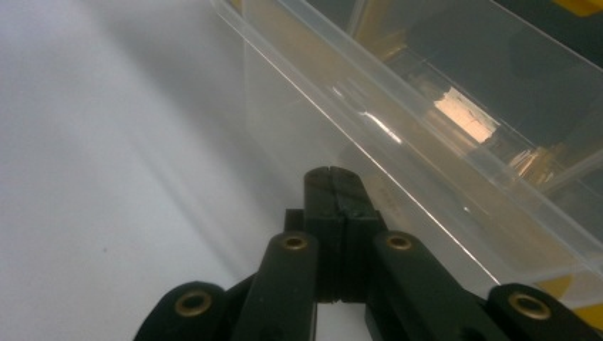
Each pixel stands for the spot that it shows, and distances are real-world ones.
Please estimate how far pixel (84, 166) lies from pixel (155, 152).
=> 34 millimeters.
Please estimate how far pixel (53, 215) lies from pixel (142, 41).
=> 127 millimeters.
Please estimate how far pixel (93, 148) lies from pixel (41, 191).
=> 30 millimeters.
